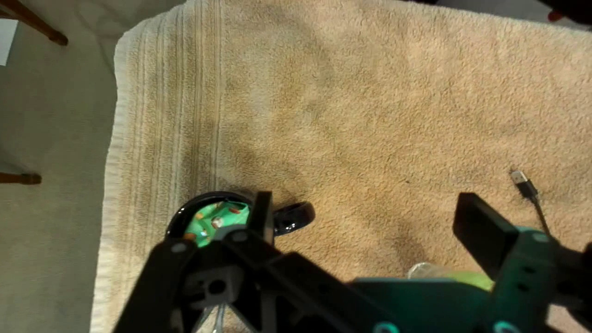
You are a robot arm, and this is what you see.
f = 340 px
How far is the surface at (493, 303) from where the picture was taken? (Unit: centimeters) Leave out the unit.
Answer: 7.7
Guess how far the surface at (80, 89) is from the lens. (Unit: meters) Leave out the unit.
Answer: 1.105
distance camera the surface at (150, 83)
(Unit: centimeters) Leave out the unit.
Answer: 34.9
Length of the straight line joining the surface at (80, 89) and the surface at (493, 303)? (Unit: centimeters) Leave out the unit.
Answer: 130.6
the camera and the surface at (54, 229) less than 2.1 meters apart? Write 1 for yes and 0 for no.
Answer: 1
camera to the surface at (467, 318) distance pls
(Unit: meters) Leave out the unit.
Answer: 0.082
